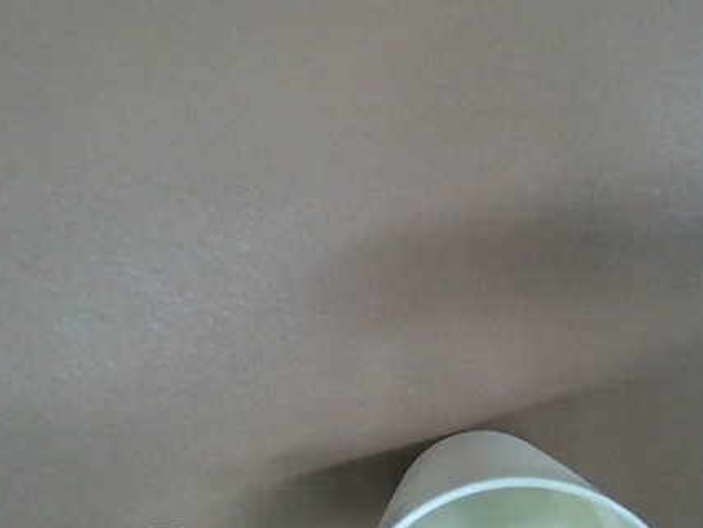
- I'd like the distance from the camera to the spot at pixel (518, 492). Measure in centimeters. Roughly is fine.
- 20 centimeters
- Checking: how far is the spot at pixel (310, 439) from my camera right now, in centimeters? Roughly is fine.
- 21 centimeters
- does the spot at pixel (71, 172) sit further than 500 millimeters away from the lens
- no
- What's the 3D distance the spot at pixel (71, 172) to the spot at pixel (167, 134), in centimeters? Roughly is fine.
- 3 centimeters
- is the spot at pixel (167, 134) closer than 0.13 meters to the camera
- no
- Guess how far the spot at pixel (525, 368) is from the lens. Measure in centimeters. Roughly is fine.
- 20 centimeters
